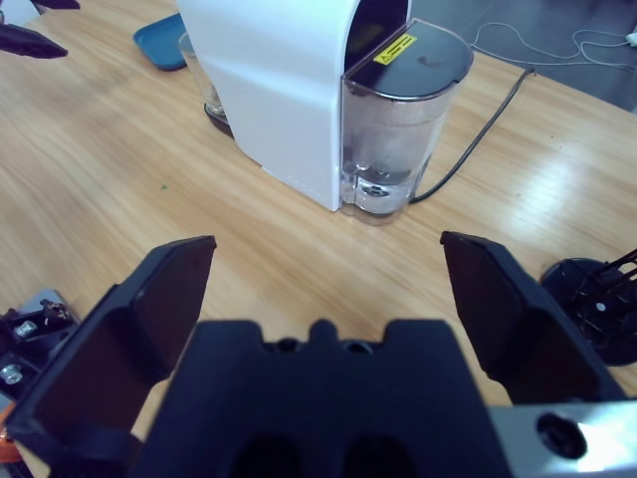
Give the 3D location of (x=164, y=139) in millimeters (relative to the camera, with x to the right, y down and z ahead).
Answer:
(-237, -166, 432)

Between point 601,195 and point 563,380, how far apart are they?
0.43 m

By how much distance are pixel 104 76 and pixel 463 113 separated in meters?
0.61

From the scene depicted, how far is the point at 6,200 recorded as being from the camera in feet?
1.28

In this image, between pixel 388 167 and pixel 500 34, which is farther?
pixel 500 34

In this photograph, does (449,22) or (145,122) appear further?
(449,22)

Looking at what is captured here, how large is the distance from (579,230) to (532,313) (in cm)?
36.6

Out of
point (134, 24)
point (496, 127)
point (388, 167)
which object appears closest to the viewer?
point (388, 167)

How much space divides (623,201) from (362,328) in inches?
14.35

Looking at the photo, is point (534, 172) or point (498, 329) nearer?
point (498, 329)

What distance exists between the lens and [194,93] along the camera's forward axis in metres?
0.48

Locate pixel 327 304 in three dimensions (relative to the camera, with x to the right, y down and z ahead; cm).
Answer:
(0.2, 5.3, 30.8)

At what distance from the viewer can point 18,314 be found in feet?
0.99

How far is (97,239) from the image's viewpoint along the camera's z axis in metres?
0.35

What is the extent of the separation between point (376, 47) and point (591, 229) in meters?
0.32

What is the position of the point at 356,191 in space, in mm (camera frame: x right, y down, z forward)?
(32, -65, 314)

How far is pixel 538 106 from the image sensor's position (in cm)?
43.9

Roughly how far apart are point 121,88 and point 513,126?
62.6 centimetres

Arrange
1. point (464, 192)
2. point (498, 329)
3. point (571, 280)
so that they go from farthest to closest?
point (464, 192) > point (571, 280) > point (498, 329)

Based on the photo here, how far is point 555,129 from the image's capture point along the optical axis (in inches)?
16.35

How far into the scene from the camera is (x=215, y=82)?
1.056 feet

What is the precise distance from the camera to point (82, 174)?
1.330ft

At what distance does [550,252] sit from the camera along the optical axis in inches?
12.92
